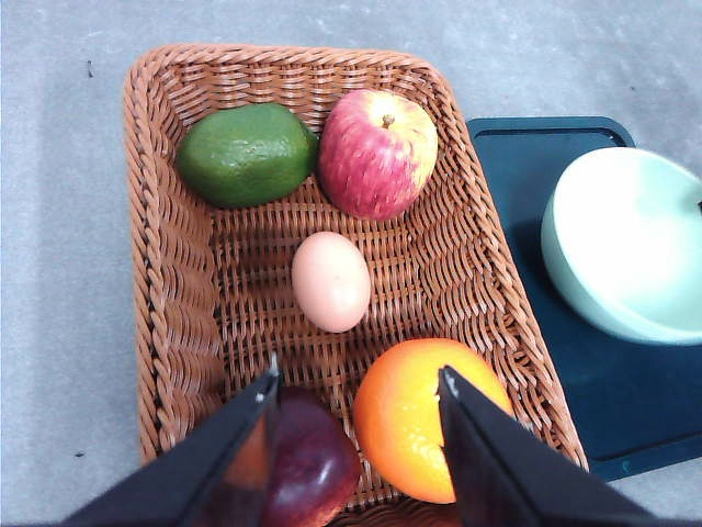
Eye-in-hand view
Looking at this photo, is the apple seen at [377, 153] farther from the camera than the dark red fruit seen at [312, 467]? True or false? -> true
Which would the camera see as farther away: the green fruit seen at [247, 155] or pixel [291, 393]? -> green fruit seen at [247, 155]
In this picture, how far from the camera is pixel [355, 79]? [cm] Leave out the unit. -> 32.6
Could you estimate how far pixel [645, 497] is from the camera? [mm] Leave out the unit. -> 309
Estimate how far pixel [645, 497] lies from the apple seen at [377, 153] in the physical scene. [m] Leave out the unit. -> 0.267
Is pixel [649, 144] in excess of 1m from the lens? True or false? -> false
